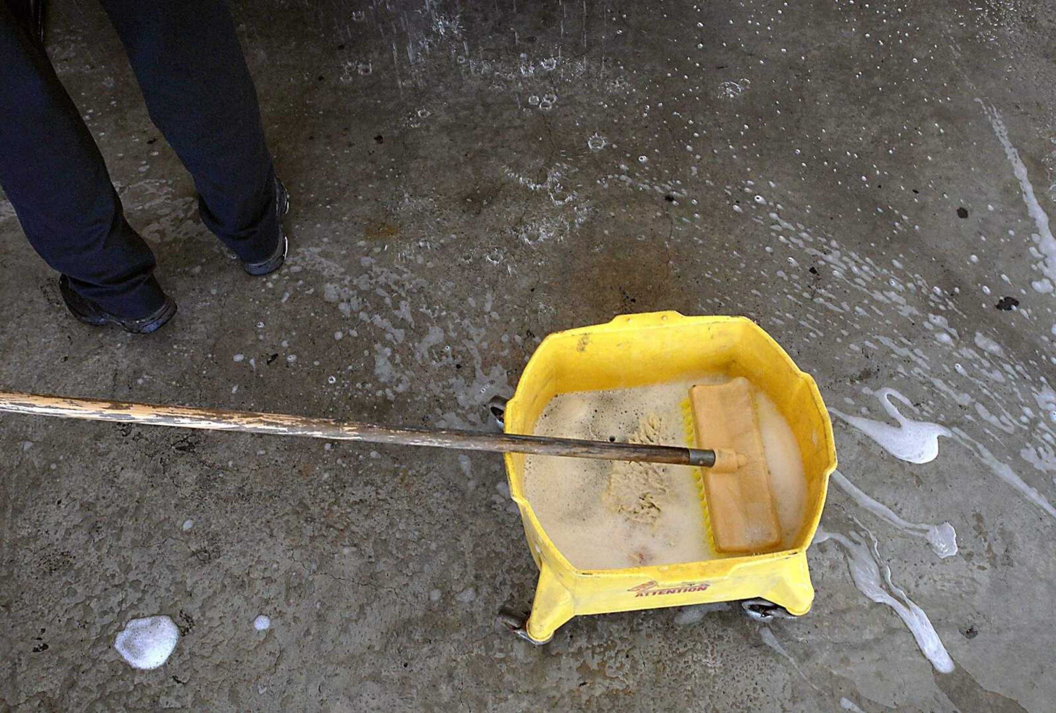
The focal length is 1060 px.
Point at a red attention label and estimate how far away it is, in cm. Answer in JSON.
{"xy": [666, 589], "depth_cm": 136.2}
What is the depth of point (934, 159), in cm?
199.9
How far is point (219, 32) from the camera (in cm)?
147.2
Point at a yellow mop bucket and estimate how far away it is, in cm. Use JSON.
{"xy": [656, 365], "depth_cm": 158.6}
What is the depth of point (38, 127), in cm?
140.7
